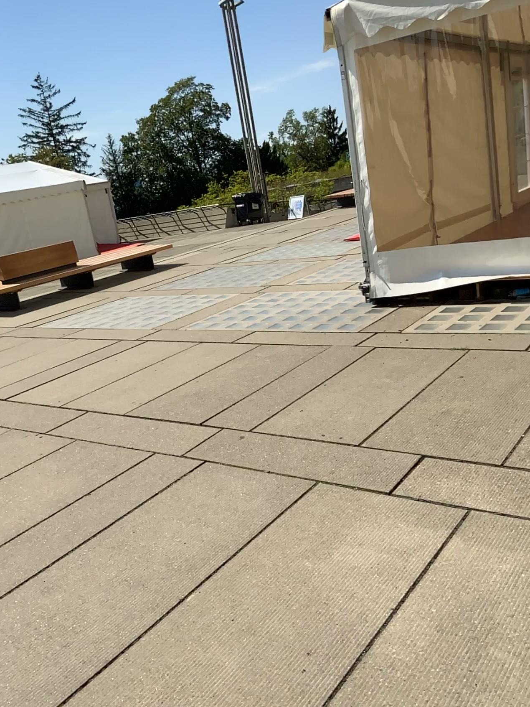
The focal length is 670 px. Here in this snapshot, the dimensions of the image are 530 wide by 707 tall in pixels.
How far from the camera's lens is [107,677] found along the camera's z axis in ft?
7.10

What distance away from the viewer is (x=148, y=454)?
394cm

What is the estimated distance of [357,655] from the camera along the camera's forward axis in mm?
2092

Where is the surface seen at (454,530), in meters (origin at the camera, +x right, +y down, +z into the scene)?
(0.76, 0.71, 2.69)

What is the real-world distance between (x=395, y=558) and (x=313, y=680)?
69 centimetres

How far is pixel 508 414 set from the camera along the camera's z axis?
3.70 m

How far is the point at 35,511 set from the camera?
11.3ft

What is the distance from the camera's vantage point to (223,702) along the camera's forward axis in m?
1.98

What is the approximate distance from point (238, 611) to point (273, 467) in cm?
117

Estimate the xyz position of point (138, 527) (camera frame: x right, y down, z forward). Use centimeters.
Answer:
(-59, 81, 311)

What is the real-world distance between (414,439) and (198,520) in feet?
4.11

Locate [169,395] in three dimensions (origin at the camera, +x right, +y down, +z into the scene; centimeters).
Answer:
(-71, 31, 497)

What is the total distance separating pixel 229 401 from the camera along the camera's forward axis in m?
4.61

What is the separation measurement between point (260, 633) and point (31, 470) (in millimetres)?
2192

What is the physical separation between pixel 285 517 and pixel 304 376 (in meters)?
1.95

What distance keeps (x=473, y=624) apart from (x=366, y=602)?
0.37 metres

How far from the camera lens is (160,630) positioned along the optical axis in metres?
2.35

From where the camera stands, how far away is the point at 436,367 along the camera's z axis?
4.60 m
